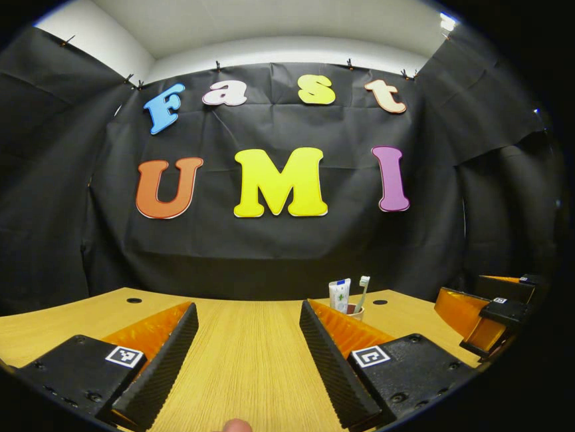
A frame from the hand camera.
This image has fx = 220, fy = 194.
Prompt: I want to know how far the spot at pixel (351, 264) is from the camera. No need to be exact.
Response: Roughly 0.54 m.

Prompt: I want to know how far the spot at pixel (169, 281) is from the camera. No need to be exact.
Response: Roughly 0.45 m.

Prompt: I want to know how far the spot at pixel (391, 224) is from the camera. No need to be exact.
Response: Roughly 0.56 m.

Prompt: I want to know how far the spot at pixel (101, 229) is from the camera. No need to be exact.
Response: Roughly 0.45 m.

